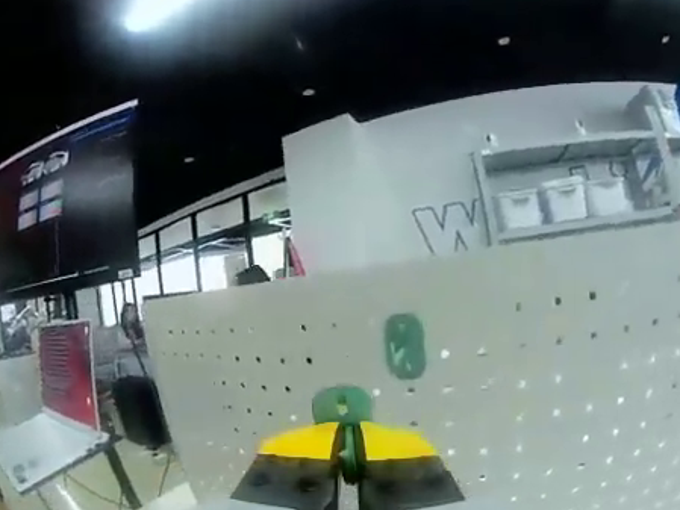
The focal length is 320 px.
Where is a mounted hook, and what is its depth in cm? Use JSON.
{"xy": [403, 345], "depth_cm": 20.9}
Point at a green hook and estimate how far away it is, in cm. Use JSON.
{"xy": [341, 404], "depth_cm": 12.2}
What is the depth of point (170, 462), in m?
1.80
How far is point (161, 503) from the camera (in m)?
0.41
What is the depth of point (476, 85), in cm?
232.0
